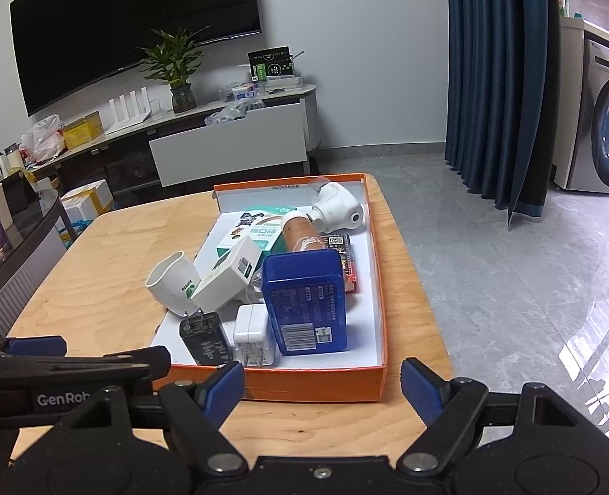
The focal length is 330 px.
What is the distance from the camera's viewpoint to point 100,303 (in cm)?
37.8

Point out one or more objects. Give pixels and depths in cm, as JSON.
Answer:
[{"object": "black charger", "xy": [204, 339], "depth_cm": 25.6}, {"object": "orange-rimmed box", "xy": [316, 386], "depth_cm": 21.7}, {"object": "white adapter box", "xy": [226, 280], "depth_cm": 29.5}, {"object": "blue case", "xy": [305, 305], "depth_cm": 23.7}, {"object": "white cup-shaped plug", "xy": [173, 285], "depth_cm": 30.5}, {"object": "white charger", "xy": [253, 334], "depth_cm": 24.9}]

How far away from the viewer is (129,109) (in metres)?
1.448

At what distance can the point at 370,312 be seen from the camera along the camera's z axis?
1.006 ft

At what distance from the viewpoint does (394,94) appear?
1.551m

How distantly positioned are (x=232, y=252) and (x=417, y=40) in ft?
5.206

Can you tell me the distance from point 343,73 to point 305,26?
0.308 meters

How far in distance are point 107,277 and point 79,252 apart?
15.5 centimetres

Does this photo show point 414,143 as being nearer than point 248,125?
No

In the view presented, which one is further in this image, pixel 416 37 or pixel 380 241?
pixel 416 37

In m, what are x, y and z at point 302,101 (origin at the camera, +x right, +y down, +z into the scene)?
(-0.012, -0.574, 1.222)

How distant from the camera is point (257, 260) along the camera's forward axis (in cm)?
33.6

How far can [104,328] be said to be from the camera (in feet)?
1.103

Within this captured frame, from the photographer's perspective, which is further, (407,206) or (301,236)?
(407,206)

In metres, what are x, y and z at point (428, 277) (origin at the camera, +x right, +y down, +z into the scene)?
(0.360, 0.083, 0.926)

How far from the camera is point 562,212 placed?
3.798ft

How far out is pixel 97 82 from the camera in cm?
137.1

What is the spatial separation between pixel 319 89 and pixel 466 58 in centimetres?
72.3
